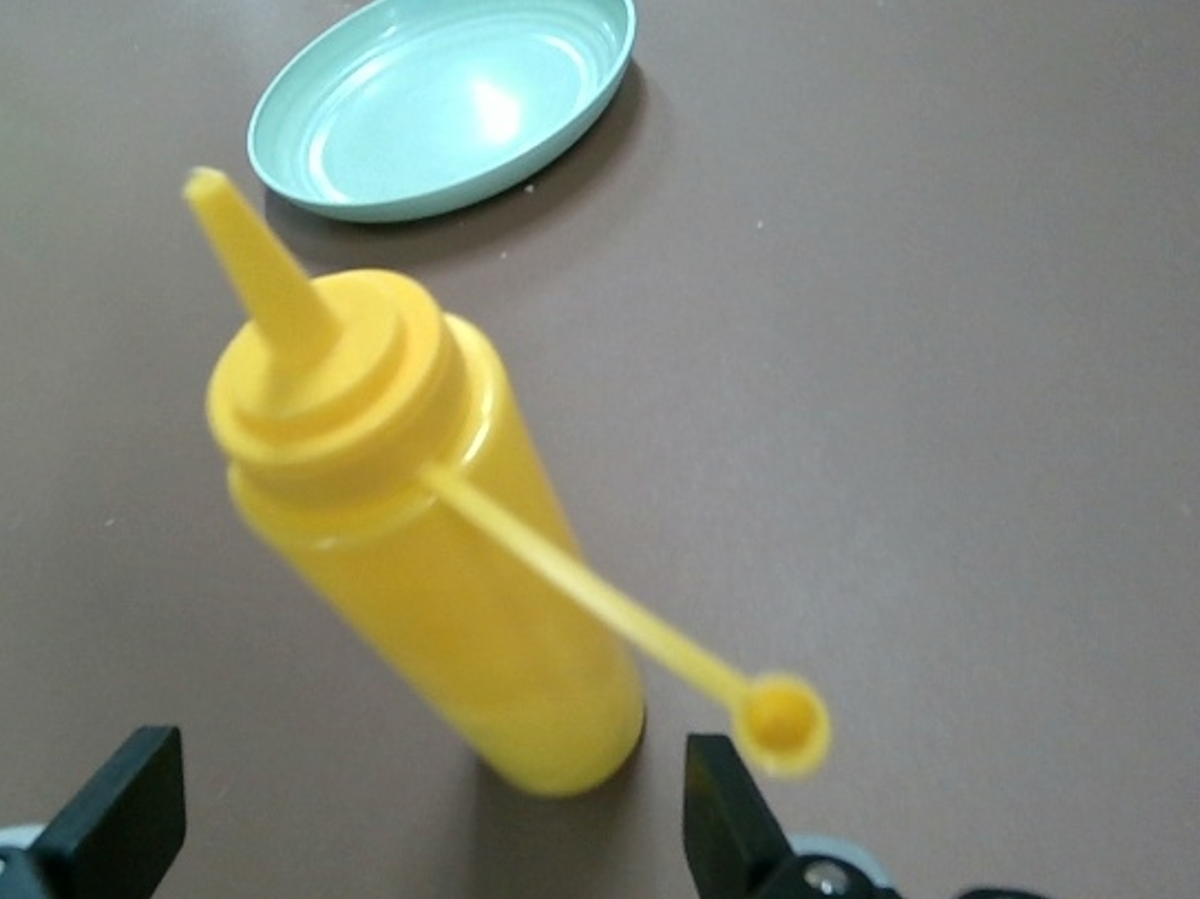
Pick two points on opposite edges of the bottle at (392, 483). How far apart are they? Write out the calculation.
Actual size ≈ 4.4 cm
Endpoints: (300, 576), (505, 371)
Apparent size = √((505 - 300)² + (576 - 371)²) = 290 px
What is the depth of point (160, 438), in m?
0.35
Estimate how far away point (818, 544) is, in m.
0.24
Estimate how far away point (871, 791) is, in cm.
20.3
